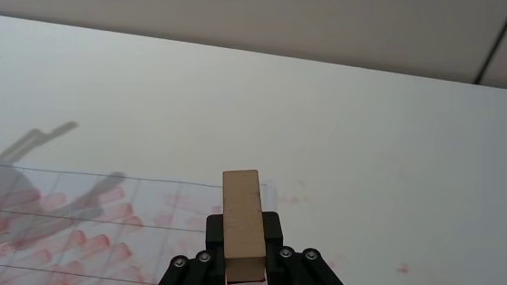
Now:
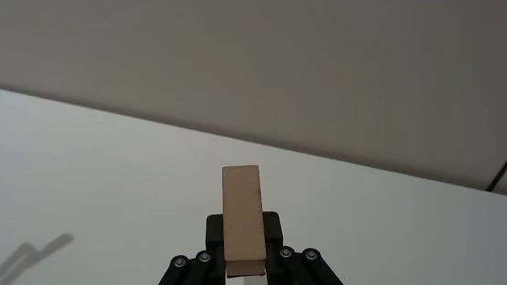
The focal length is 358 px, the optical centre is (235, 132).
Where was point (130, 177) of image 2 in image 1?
[125, 76]
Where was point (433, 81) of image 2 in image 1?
out of view
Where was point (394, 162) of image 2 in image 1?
[383, 63]
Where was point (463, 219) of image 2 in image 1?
[447, 103]
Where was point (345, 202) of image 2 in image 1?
[330, 91]
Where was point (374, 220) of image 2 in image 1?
[358, 104]
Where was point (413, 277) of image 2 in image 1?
[393, 148]
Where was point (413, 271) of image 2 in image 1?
[393, 144]
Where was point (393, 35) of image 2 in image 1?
out of view
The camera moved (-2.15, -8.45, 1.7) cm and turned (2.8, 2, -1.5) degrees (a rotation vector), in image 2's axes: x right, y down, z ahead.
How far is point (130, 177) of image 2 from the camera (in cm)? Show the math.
Match in image 1: (125, 76)
Lens distortion: small
Without the rotation = (125, 76) rotated by (-2.8, -2, 1.5) degrees = (113, 90)
Shift in y = 90 − 177 = -87 px
Pixels from centre = 90 − 132 = -42 px
Depth = (focal length × move down − pixels from centre × move ahead) ÷ shift = (358 × (-8.45) − (-42) × 1.7) ÷ (-87) = (-3025.1 − (-71.4)) ÷ (-87) = -2953.7 ÷ (-87) = 34.0 cm
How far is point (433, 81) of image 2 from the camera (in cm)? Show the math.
Match in image 1: out of view, so can't triangulate
Depth ≈ 32.0 cm
